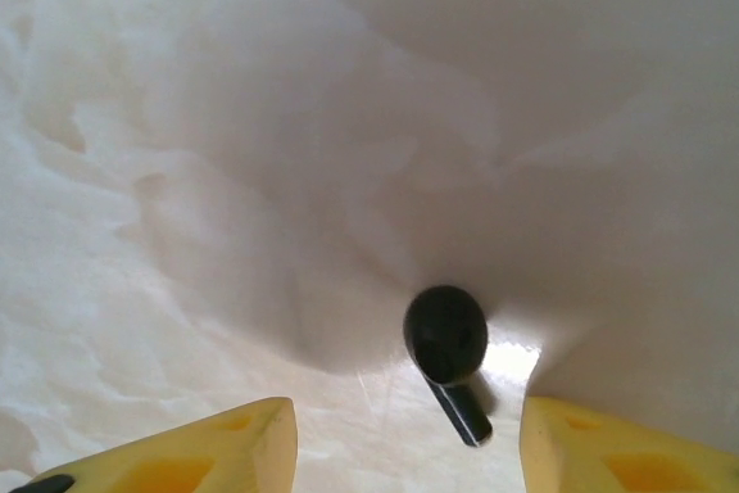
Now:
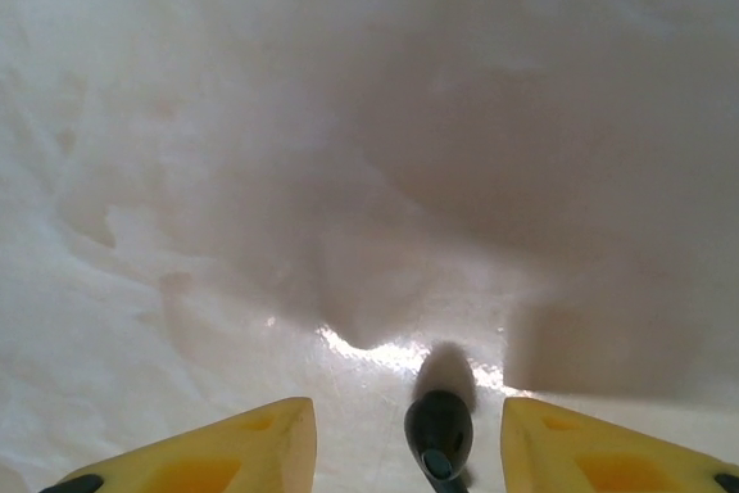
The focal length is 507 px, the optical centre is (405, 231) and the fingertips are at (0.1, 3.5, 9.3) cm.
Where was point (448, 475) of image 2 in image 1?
[451, 379]
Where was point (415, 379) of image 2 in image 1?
[417, 275]
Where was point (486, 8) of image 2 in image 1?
out of view
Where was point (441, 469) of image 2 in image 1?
[442, 370]
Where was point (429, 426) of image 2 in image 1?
[432, 325]
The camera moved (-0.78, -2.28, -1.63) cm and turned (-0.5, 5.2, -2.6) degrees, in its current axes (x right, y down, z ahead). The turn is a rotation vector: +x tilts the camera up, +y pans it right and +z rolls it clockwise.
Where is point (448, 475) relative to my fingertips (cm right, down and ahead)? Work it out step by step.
Same point in image 1: (451, 379)
Lens distortion: small
Without the rotation = (451, 379) rotated by (0.5, -5.2, 2.6) degrees = (398, 375)
Parallax in y = 375 - 475 = -100 px
Pixels from centre = 375 - 231 = 144 px
Depth = (focal length * move down - pixels from centre * move ahead) / parallax = (507 * (-2.28) - 144 * (-1.63)) / (-100) = (-1155.96 - (-234.72)) / (-100) = -921.24 / (-100) = 9.2 cm
Right of the camera = (x - centre x) * depth / focal length = (448 - 405) * 9.2 / 507 = 0.8 cm
Down from the camera = (y - centre y) * depth / focal length = (475 - 231) * 9.2 / 507 = 4.4 cm
From the fingertips = (right, down, depth) - fingertips = (0.8, 4.4, 9.2) - (0.1, 3.5, 9.3) = (0.7, 0.9, -0.1) cm
If I closed now, would that point be between the fingertips? yes
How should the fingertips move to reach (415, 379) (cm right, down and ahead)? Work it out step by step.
Same point in image 1: (417, 275)
Lens distortion: small
Without the rotation = (417, 275) rotated by (0.5, -5.2, 2.6) degrees = (369, 270)
Parallax in y = 270 - 379 = -109 px
Pixels from centre = 270 - 231 = 39 px
Depth = (focal length * move down - pixels from centre * move ahead) / parallax = (507 * (-2.28) - 39 * (-1.63)) / (-109) = (-1155.96 - (-63.57)) / (-109) = -1092.39 / (-109) = 10.0 cm
Right of the camera = (x - centre x) * depth / focal length = (415 - 405) * 10.0 / 507 = 0.2 cm
Down from the camera = (y - centre y) * depth / focal length = (379 - 231) * 10.0 / 507 = 2.9 cm
From the fingertips = (right, down, depth) - fingertips = (0.2, 2.9, 10.0) - (0.1, 3.5, 9.3) = (0.1, -0.6, 0.7) cm
If I closed now, would that point be between the fingertips? maybe
